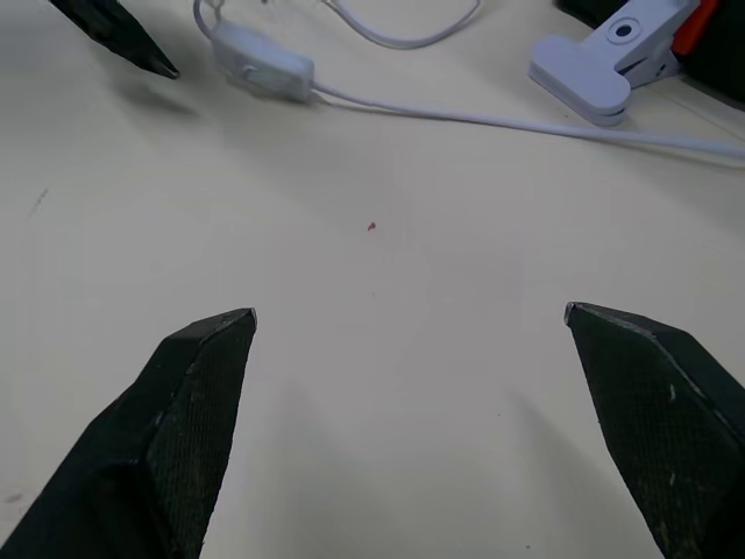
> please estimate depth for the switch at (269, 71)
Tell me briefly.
Along the camera's viewing axis, the switch at (269, 71) is 26 cm out.
